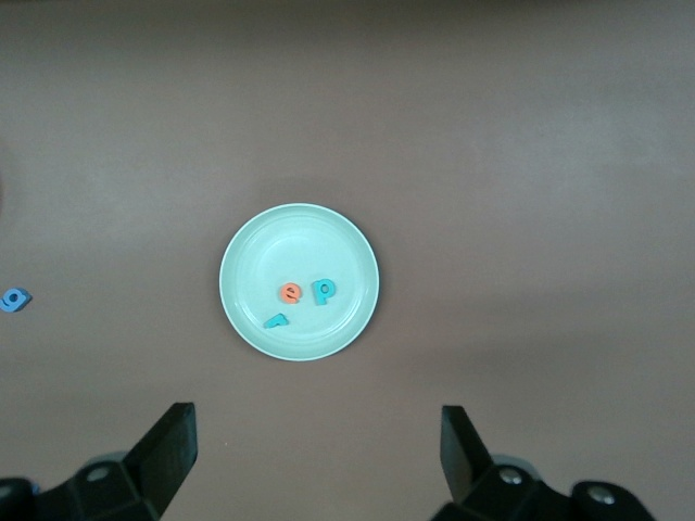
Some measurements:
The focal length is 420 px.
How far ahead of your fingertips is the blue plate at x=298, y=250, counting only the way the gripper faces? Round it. 15 inches
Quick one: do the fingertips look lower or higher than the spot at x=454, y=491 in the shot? higher
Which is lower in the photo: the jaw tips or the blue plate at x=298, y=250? the jaw tips
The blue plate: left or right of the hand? left
